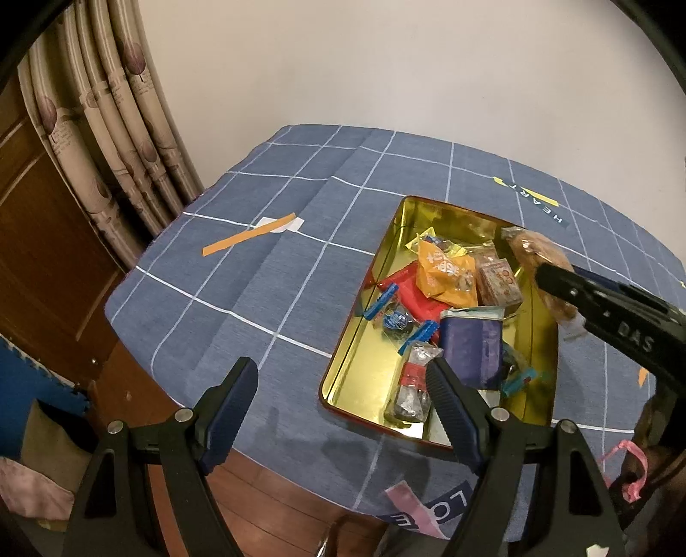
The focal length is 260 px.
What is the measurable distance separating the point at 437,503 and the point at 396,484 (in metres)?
0.038

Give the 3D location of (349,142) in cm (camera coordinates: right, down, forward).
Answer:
(1.4, -29.8, 46.6)

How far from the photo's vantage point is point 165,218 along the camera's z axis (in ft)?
2.611

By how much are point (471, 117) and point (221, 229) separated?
496 mm

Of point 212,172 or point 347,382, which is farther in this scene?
point 212,172

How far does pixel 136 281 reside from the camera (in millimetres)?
306

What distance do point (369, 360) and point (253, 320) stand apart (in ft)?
0.394

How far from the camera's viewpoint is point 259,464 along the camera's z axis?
18.2 centimetres

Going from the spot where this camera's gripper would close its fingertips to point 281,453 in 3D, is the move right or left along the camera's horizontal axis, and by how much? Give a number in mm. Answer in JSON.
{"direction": "left", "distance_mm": 50}

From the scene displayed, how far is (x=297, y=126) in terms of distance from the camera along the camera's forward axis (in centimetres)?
53.9

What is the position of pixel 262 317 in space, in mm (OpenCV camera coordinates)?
(-80, 26, 255)

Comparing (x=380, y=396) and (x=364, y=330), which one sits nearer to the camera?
(x=380, y=396)

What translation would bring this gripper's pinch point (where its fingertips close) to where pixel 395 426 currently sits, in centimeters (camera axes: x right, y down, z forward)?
(4.4, 7.5, 6.1)

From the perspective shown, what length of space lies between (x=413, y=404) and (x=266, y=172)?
1.415 ft

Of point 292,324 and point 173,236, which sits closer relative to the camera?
point 292,324

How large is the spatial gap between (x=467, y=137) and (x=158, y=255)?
604 mm

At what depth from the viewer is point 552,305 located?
137mm

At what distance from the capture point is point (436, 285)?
22.3 cm

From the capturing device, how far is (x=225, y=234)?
33.7 cm

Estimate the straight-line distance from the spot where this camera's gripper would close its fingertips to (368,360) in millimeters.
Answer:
100

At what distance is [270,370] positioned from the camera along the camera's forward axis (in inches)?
8.89

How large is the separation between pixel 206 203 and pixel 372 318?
34.7 cm

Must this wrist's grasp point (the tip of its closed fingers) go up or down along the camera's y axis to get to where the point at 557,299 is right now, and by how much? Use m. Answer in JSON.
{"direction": "up", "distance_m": 0.030}

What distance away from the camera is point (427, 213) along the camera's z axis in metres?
0.281

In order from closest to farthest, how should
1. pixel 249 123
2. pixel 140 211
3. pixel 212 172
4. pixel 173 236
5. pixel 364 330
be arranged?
pixel 364 330
pixel 173 236
pixel 249 123
pixel 140 211
pixel 212 172

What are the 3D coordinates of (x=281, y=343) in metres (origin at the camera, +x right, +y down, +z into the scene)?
(-0.057, 0.049, 0.240)

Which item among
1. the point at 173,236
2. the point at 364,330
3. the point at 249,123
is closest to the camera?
the point at 364,330
